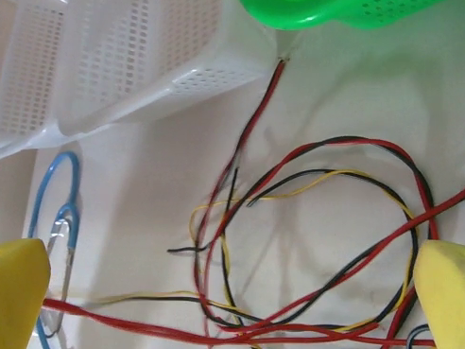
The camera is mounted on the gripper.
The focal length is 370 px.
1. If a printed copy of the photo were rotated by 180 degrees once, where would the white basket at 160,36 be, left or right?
right
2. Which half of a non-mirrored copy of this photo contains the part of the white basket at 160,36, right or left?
left
